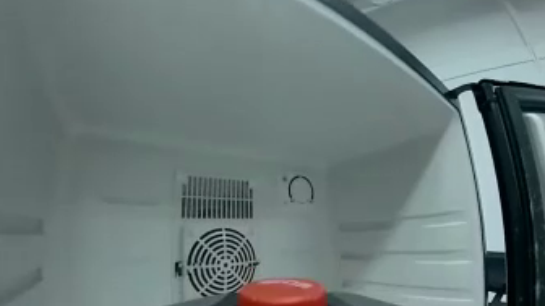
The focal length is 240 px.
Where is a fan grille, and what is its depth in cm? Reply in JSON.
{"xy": [221, 264], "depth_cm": 25.4}
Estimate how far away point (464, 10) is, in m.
1.676
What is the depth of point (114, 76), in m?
0.135
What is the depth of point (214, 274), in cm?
24.9
